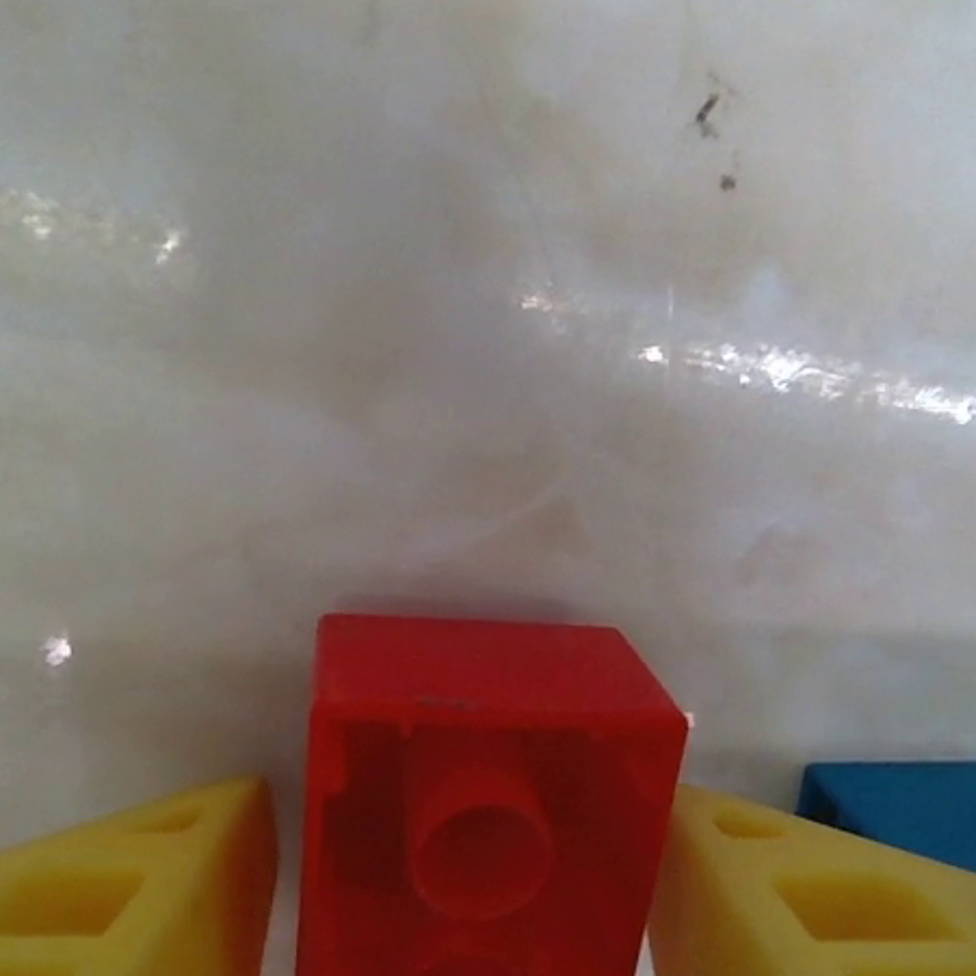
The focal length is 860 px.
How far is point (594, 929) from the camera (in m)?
0.077
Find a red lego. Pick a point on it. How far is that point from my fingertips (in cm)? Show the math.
Where the fingertips would meet: pixel (458, 824), depth ≈ 9.4 cm
Red lego: pixel (492, 765), depth ≈ 7.2 cm
Ahead = object depth - fingertip depth = 7.2 - 9.4 = -2.2 cm
Right of the fingertips ≈ 0.3 cm
Down from the fingertips ≈ -1.3 cm
Total distance = √(ahead² + right² + down²) = √((-2.2)² + 0.3² + (-1.3)²) = 2.6 cm
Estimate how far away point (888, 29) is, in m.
0.080
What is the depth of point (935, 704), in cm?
10.3
